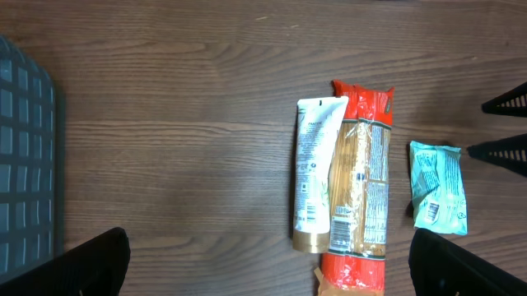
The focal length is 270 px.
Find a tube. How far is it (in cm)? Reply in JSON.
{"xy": [321, 111], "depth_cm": 37.3}
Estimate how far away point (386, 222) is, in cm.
36.7
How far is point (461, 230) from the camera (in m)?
0.37
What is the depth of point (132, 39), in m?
0.39
